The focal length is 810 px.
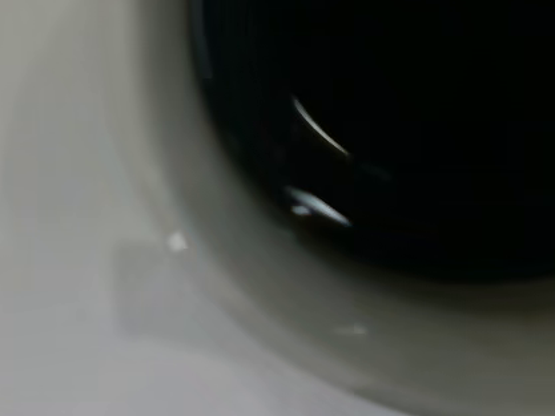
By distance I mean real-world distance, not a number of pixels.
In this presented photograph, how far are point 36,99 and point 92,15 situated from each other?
0.072 ft

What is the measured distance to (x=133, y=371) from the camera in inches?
7.67

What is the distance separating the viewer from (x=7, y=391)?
0.654 ft

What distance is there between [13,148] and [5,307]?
39 mm

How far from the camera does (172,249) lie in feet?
0.60

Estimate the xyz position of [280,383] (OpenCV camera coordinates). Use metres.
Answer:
(0.001, 0.041, 0.192)

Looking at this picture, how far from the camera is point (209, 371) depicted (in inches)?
7.60

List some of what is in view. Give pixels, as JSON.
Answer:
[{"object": "coffee", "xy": [441, 64]}]

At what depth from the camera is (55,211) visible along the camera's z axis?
0.604ft

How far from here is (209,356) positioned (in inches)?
7.55

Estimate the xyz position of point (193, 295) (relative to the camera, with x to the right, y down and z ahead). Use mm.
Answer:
(-19, 20, 187)

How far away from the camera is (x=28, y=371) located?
197mm

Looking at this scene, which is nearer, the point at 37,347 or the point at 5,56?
the point at 5,56

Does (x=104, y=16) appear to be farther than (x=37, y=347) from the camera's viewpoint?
No

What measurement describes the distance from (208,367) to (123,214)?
4.2 centimetres

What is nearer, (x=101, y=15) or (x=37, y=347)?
(x=101, y=15)

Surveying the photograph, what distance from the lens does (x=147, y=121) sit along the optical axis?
17.7 cm
